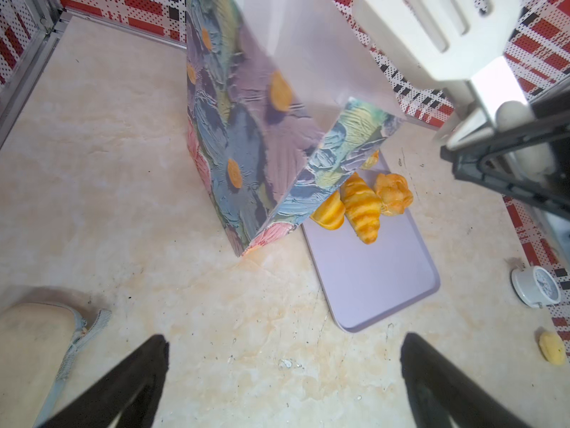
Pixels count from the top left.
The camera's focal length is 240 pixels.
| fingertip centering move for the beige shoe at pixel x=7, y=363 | left: 261 mm, down: 134 mm |
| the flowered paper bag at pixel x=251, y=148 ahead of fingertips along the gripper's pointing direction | 167 mm |
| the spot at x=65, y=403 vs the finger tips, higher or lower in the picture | lower |
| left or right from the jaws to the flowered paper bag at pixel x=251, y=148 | left |
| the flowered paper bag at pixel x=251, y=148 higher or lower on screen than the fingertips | higher |
